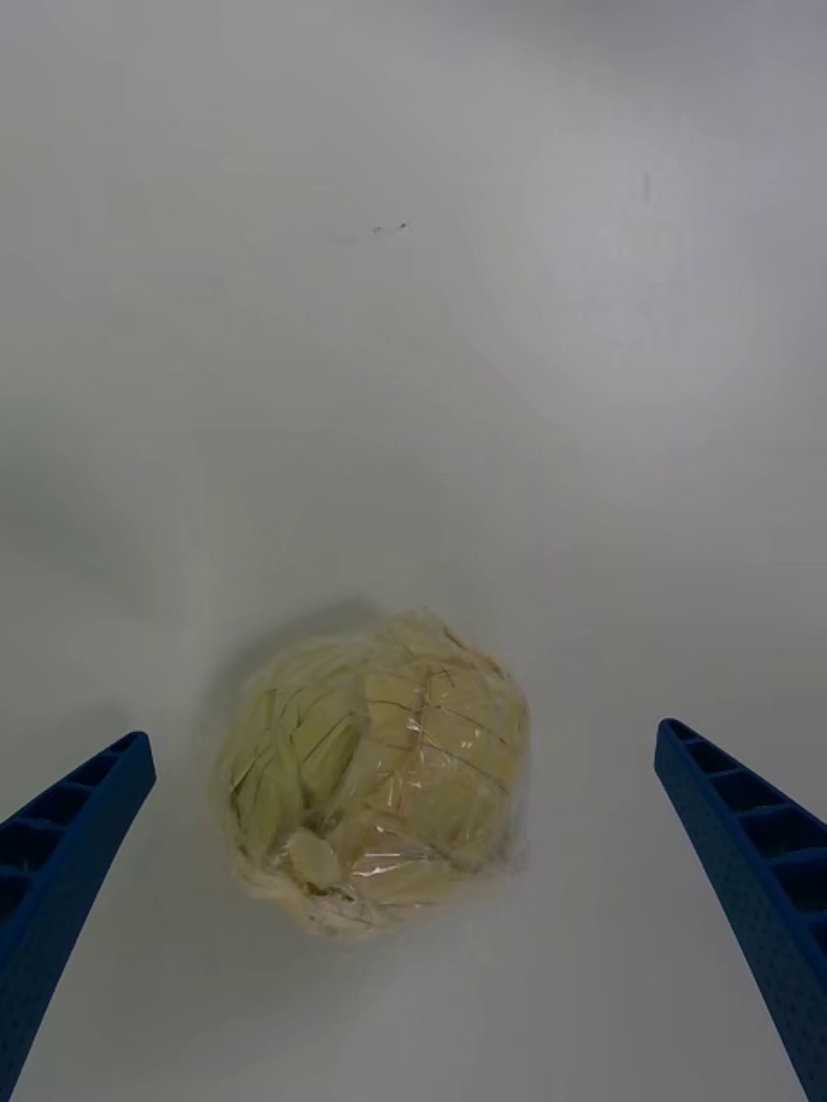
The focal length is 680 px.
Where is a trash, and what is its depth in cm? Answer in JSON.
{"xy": [373, 779], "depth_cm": 12.0}
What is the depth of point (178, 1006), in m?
0.156
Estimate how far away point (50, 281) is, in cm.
17.9
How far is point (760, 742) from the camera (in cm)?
20.6
